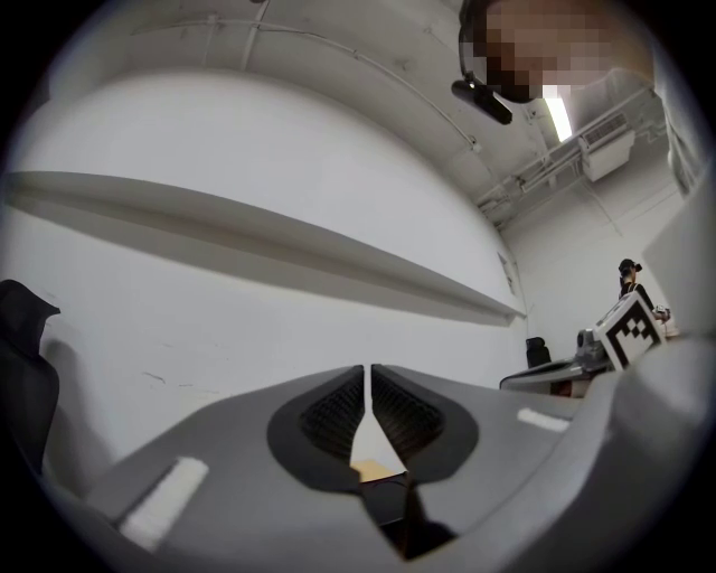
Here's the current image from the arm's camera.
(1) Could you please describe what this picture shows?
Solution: A fisheye view from a gripper with grey jaws shows a white-walled room with exposed ceiling pipes, a person partly visible at the upper right, and some furniture and equipment in the background.
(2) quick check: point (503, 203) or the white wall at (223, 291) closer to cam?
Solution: the white wall at (223, 291)
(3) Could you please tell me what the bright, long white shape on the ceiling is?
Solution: It is a ceiling light.
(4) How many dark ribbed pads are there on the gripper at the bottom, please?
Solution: Two pads.
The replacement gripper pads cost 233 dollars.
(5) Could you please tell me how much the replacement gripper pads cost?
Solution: 233 dollars.
